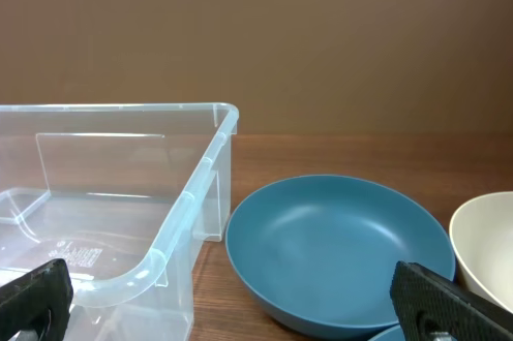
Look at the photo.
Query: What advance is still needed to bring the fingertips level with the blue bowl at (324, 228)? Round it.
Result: About 25 centimetres
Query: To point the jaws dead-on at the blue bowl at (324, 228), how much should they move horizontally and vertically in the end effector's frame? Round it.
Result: Right 10 centimetres / down 17 centimetres
